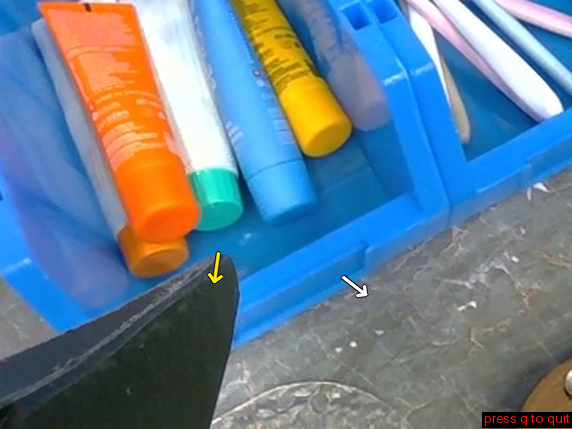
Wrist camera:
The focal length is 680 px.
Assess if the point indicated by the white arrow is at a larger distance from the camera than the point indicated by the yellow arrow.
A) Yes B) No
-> A
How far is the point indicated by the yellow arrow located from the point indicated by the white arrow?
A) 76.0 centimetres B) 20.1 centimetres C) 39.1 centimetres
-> B
